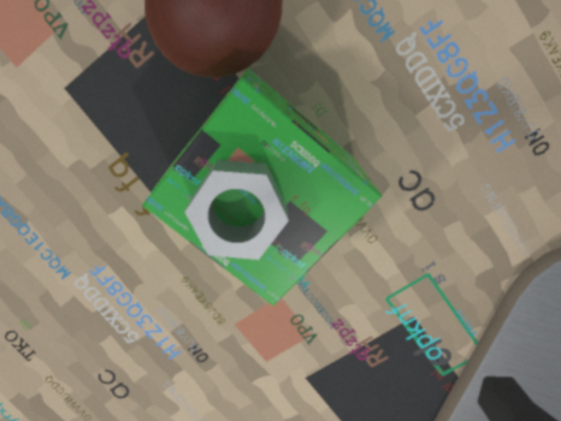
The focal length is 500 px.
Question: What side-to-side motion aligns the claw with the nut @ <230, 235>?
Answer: 0.3 centimeters to the right

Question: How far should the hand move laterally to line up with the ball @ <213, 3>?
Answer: 0.3 centimeters to the left

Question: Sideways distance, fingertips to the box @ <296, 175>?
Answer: 2.8 centimeters to the right

